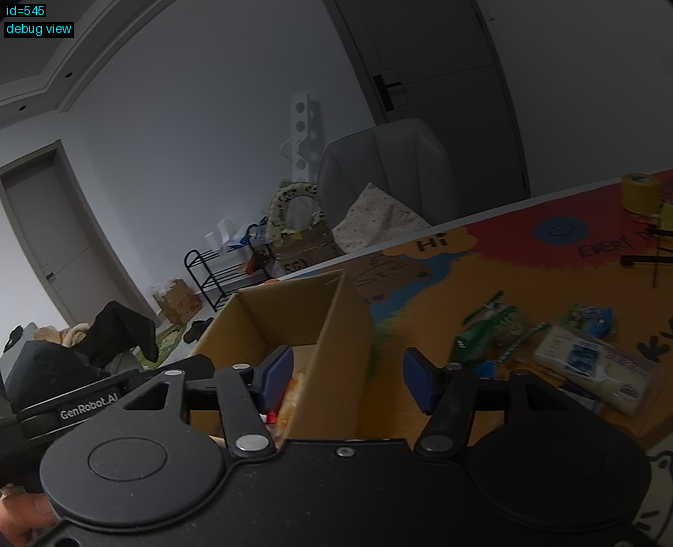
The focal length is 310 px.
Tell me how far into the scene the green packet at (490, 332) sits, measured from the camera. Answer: 0.270 m.
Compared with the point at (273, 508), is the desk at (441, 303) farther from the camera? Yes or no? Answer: Yes.
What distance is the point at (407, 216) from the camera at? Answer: 1.028 m.
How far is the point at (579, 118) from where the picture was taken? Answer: 0.903 m.
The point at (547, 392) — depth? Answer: 0.072 m.
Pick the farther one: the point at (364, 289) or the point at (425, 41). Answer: The point at (425, 41).
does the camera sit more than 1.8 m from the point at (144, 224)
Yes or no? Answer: Yes.
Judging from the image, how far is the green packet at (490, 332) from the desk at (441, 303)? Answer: 0.119 m.
